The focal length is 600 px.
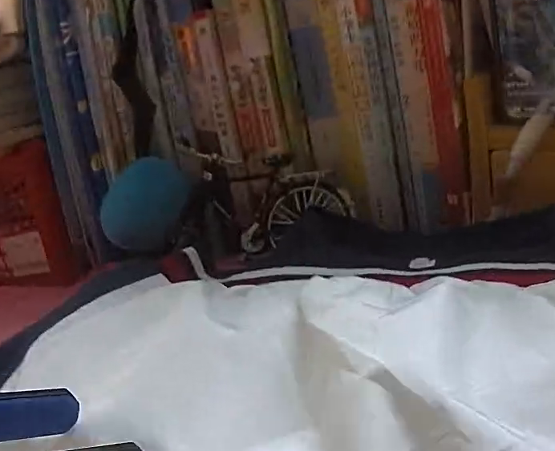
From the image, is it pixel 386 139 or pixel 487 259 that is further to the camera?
pixel 386 139

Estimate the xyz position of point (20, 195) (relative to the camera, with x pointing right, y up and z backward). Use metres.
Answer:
(-0.248, 0.039, -0.552)

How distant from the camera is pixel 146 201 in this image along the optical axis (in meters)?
0.492

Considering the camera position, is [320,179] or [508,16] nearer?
[508,16]

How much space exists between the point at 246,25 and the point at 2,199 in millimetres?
296

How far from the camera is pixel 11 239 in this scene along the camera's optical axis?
1.899 ft

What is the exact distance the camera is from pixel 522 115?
0.393 m

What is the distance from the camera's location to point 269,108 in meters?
0.485

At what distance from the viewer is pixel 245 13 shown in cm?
46.4

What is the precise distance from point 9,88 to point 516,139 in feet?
1.448

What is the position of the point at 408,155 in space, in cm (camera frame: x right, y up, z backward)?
(9.5, 5.4, -44.0)

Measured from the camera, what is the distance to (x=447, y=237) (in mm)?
385

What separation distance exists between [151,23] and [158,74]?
0.044 m

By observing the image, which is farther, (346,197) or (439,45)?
(346,197)

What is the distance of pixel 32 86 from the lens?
1.787 feet

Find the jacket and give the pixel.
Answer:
(427, 386)

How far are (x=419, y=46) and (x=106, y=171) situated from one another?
28.4cm

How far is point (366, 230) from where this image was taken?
409 millimetres
